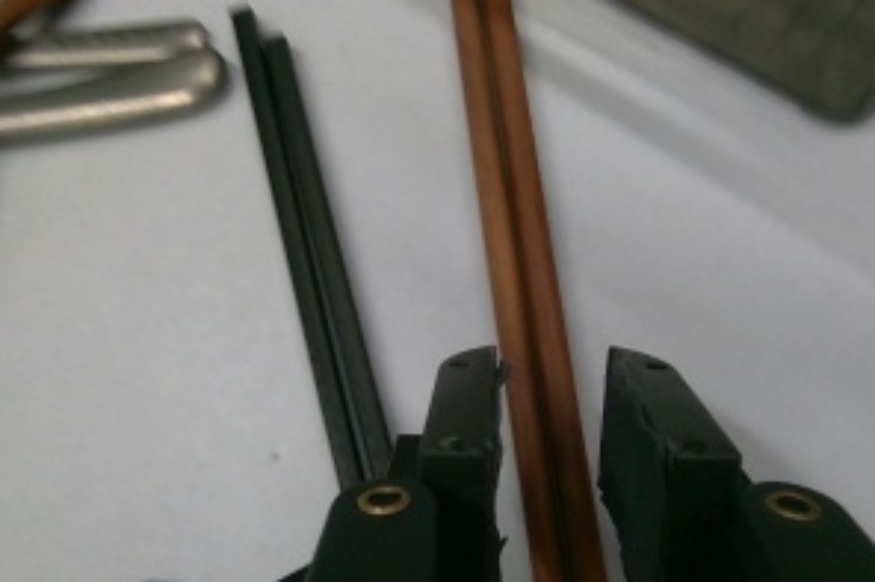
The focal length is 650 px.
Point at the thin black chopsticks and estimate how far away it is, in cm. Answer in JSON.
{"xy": [311, 279], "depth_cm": 13.8}
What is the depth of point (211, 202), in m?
0.15
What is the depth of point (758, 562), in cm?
6.1
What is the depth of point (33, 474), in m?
0.13
